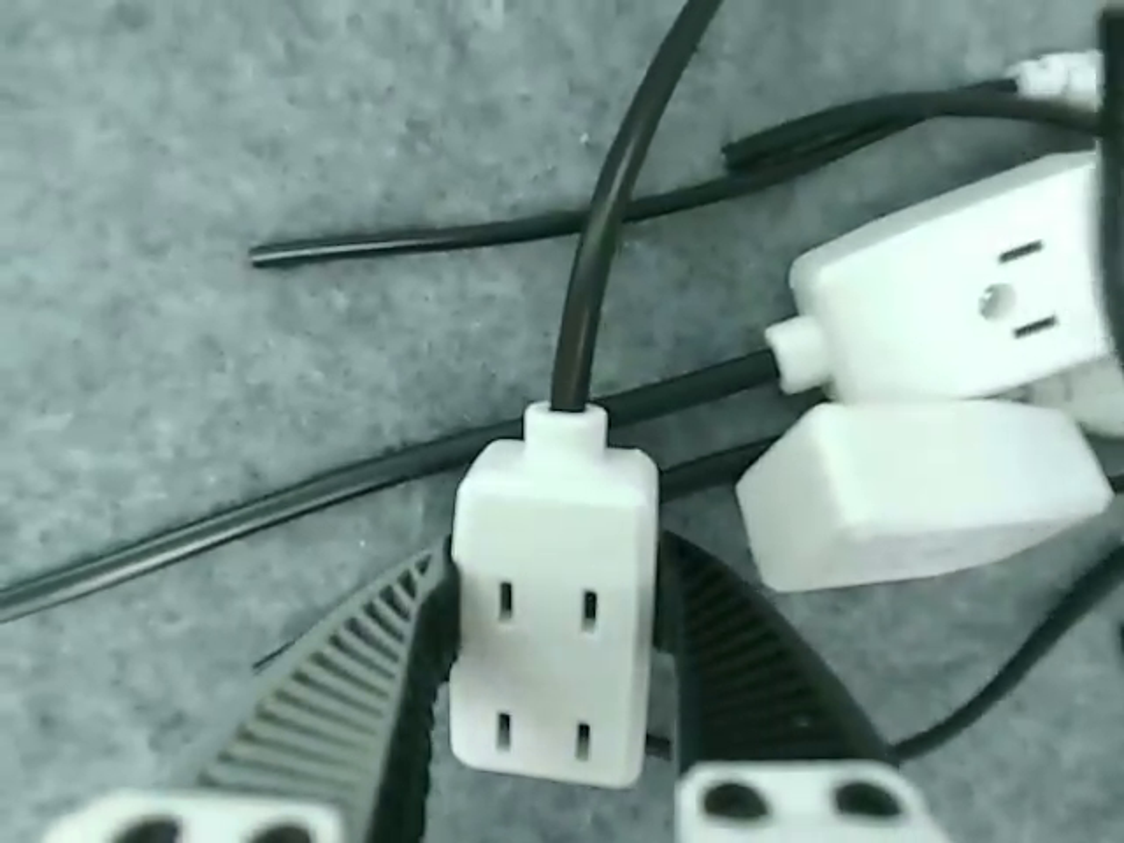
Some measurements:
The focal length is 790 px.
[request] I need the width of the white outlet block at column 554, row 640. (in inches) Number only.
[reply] 1.1
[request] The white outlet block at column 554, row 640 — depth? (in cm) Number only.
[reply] 11.0
